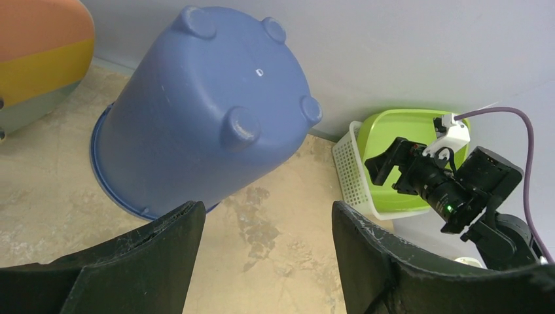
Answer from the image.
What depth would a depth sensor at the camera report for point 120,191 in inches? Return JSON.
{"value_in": 15.9}
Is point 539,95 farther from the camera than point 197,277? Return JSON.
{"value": true}
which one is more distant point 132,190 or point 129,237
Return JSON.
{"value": "point 132,190"}
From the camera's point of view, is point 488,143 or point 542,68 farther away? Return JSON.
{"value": "point 488,143"}
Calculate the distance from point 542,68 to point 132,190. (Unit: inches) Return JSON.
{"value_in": 34.6}
